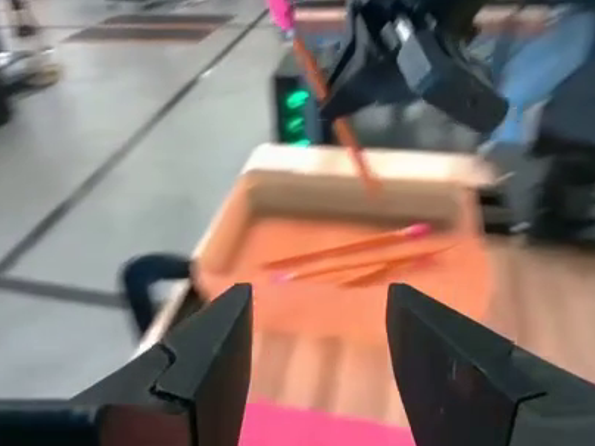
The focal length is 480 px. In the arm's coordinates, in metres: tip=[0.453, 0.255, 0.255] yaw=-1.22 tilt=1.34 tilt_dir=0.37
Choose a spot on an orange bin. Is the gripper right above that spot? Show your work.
Orange bin: at (363, 255)
Spot straight below the gripper: below the picture
Gap right in the picture ≈ 0.054 m
Gap up in the picture ≈ 0.341 m
Picture right, in the arm's axes = (cos(yaw), sin(yaw)) = (cos(-1.22), sin(-1.22)) = (0.344, -0.939)
Picture up, in the arm's axes = (-sin(yaw), cos(yaw)) = (0.939, 0.344)
Move = gap right × picture right + gap up × picture up = 0.054 × (0.344, -0.939) + 0.341 × (0.939, 0.344) = (0.339, 0.067) m
Target = tip + move = (0.453, 0.255) + (0.339, 0.067) = (0.792, 0.322) m
Distance to move = √(0.339² + 0.067²) = 0.346 m
Lined up (within 0.02 m)? 0.346 ≥ 0.02, so no
